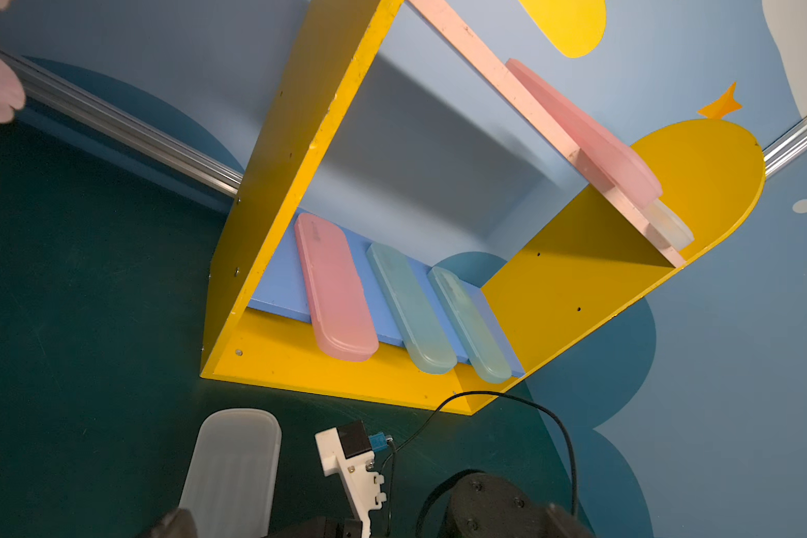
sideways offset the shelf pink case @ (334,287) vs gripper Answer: Left by 1.5 in
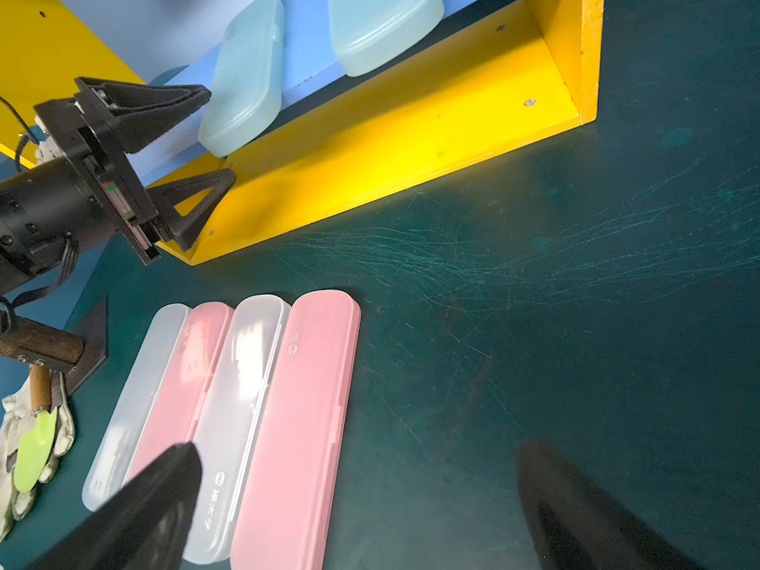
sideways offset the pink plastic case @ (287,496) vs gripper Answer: Left by 1.9 in
